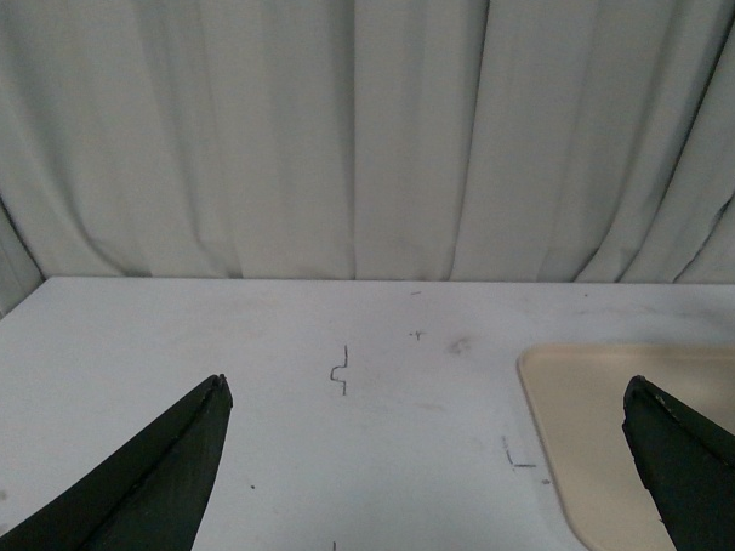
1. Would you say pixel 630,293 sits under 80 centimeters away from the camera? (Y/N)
Y
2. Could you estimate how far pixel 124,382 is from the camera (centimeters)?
That's 46.2 centimeters.
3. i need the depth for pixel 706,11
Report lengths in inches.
About 16.5 inches from the camera.
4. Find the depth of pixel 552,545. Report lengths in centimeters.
Maybe 32.3 centimeters.
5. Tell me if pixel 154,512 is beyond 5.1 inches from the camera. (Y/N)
N
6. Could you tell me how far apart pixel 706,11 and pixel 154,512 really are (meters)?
Just about 0.547 meters.
